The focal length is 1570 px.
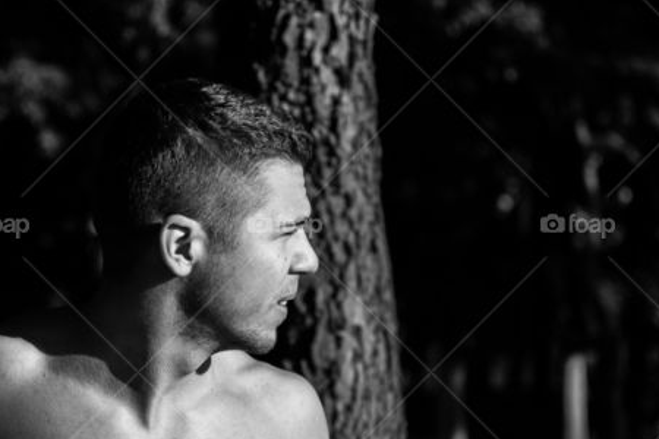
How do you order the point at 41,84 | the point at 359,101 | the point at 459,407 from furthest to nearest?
the point at 459,407 → the point at 41,84 → the point at 359,101

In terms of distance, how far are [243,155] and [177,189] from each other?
13cm

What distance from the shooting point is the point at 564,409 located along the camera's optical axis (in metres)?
13.7

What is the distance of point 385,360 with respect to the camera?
14.7 feet

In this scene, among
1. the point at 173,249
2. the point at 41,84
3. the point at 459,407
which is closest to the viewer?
the point at 173,249

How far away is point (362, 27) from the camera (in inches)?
178

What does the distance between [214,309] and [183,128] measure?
1.02ft

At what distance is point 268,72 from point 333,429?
3.33 feet

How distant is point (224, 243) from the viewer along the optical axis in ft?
8.60

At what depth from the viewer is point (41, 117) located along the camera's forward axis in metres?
13.1

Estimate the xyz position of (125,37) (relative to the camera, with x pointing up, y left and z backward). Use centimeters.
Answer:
(144, 161, -1238)

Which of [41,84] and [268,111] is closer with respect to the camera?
[268,111]

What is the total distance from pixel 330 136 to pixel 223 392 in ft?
5.63

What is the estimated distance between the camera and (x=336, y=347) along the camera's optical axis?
14.4ft

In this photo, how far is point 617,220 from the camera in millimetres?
14911

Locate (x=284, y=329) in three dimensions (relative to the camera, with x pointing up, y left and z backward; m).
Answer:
(-0.31, 0.13, -4.41)

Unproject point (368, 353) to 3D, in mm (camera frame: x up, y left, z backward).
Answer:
(-377, -109, -4432)

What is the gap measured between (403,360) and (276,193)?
569 inches

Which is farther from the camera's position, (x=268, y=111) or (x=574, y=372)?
(x=574, y=372)

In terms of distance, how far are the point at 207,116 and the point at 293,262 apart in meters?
0.29

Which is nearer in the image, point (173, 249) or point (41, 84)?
point (173, 249)

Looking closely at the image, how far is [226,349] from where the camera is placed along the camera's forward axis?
273cm

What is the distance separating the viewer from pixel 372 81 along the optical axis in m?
4.63
